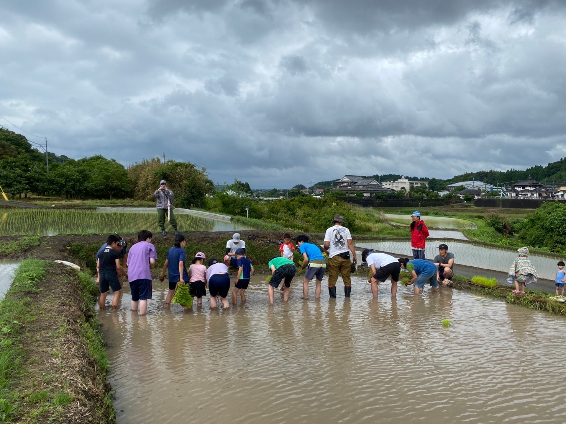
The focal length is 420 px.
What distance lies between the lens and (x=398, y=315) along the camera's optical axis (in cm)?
793

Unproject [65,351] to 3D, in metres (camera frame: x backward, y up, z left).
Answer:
(-4.55, -1.52, 2.37)

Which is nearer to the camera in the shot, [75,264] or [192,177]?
[75,264]

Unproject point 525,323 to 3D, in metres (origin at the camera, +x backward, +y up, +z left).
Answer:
(-7.47, -2.00, -4.36)

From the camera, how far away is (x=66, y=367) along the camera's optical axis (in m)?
4.17

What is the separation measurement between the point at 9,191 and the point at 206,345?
132 feet

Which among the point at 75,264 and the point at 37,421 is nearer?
the point at 37,421

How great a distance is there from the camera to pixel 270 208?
3338 cm

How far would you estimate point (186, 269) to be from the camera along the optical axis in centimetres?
827

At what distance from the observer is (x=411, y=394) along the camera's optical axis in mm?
4573

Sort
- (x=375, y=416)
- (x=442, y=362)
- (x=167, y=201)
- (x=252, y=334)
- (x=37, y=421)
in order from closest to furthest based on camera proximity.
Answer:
1. (x=37, y=421)
2. (x=375, y=416)
3. (x=442, y=362)
4. (x=252, y=334)
5. (x=167, y=201)

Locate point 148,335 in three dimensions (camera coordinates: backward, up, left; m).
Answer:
(-6.53, -1.94, 2.11)

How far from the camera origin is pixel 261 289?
34.1 ft

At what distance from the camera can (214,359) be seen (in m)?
5.52

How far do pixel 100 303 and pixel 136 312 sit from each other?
85 cm

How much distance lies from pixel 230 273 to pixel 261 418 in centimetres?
831

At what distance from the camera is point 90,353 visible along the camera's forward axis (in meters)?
4.97

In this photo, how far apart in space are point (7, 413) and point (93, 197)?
44.6 meters

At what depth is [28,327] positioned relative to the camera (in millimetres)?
5138

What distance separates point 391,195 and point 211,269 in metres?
70.6

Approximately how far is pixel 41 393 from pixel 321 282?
28.1 ft

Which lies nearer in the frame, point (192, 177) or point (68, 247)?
point (68, 247)

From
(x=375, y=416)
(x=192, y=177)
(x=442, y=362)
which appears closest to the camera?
(x=375, y=416)
